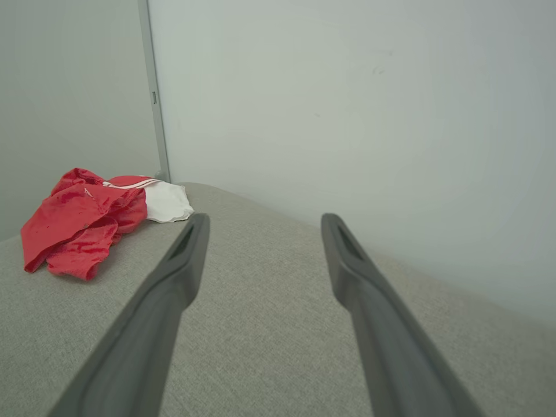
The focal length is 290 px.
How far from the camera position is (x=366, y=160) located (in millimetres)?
563

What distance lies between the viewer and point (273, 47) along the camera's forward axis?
0.609m

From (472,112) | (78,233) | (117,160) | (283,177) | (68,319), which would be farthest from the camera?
(117,160)

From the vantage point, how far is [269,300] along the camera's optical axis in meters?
0.325

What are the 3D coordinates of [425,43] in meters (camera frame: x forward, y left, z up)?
(0.447, -0.233, 0.261)

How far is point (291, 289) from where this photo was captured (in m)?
0.344

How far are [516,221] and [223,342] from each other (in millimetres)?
470

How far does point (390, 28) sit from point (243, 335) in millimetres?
515

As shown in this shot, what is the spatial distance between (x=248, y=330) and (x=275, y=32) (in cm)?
58.9

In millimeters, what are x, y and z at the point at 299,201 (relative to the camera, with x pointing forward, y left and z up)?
(697, -51, 19)

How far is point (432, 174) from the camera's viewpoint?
50.0 centimetres

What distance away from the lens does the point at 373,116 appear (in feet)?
1.736

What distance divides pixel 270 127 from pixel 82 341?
55.7cm

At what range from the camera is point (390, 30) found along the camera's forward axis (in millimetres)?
471

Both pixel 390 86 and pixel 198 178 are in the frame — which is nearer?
pixel 390 86

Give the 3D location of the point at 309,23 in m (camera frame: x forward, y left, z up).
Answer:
(0.546, -0.061, 0.362)

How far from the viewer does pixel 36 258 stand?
0.345m

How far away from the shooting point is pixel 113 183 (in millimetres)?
494

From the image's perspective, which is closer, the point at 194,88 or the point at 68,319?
the point at 68,319

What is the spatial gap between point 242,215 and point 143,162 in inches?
23.93

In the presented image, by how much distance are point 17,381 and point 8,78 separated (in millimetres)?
702

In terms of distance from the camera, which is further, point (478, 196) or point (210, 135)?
point (210, 135)

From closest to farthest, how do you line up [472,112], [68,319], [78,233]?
1. [68,319]
2. [78,233]
3. [472,112]
